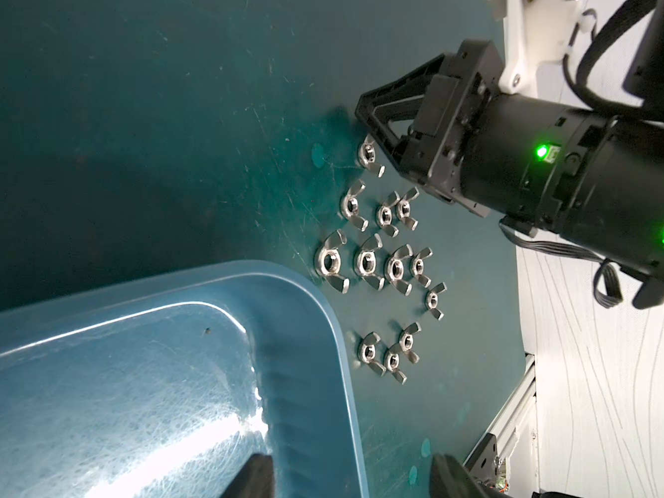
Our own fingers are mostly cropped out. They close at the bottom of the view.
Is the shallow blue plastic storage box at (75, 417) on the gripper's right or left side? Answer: left
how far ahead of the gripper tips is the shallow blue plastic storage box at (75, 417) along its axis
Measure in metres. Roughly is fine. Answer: 0.04 m
